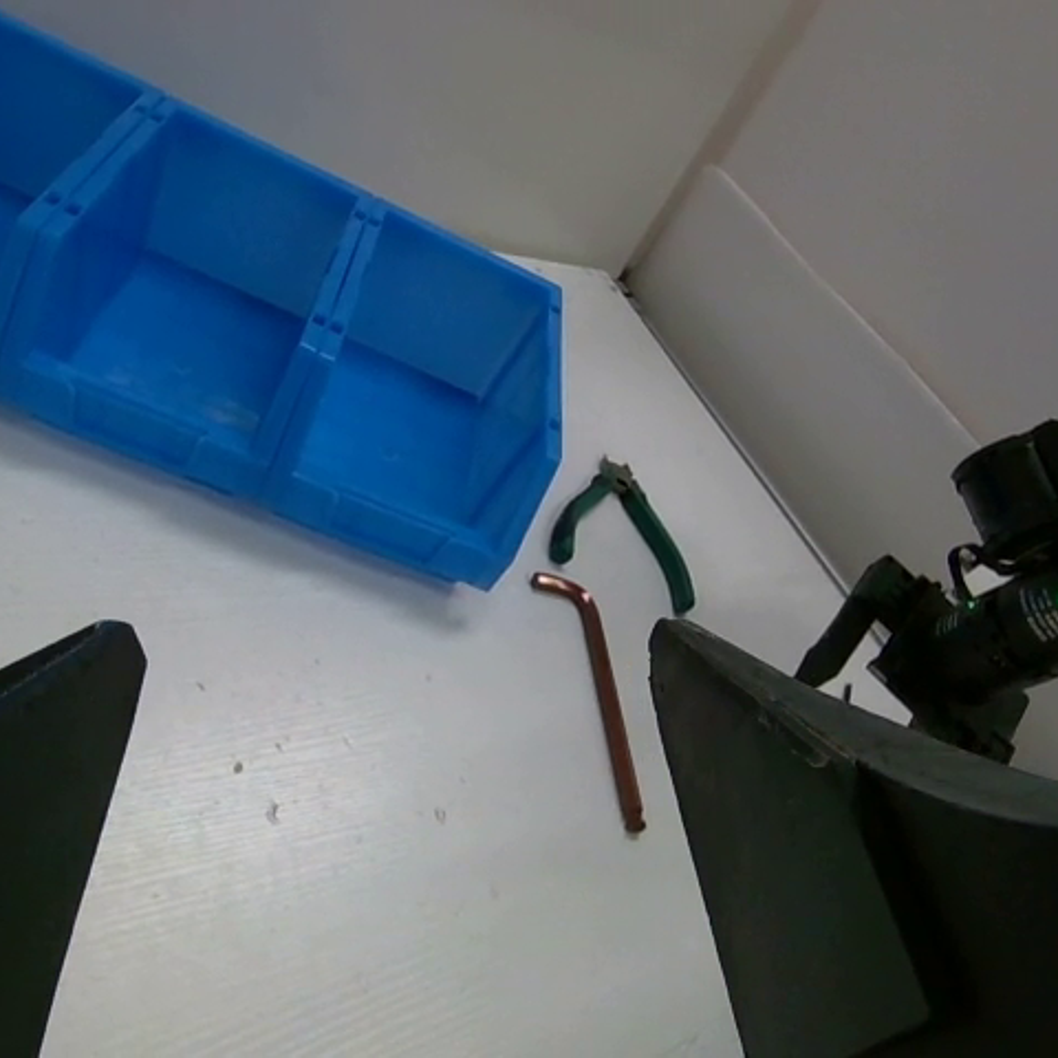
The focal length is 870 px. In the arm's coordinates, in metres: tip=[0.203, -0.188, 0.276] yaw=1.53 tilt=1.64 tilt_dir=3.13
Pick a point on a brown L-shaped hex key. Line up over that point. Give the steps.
Brown L-shaped hex key: at (620, 750)
Where the gripper would land: (125, 1028)
Offset right in the image ≈ 0.253 m
Offset up in the image ≈ 0.174 m
Image right, in the arm's axes = (cos(yaw), sin(yaw)) = (cos(1.53), sin(1.53)) = (0.041, 0.999)
Image up, in the arm's axes = (-sin(yaw), cos(yaw)) = (-0.999, 0.041)
Move = offset right × image right + offset up × image up = 0.253 × (0.041, 0.999) + 0.174 × (-0.999, 0.041) = (-0.163, 0.260) m
Goal = tip + move = (0.203, -0.188) + (-0.163, 0.260) = (0.040, 0.072) m
Distance to move = √((-0.163)² + 0.260²) = 0.307 m
Lined up to begin with (within 0.02 m)? 0.307 ≥ 0.02, so no
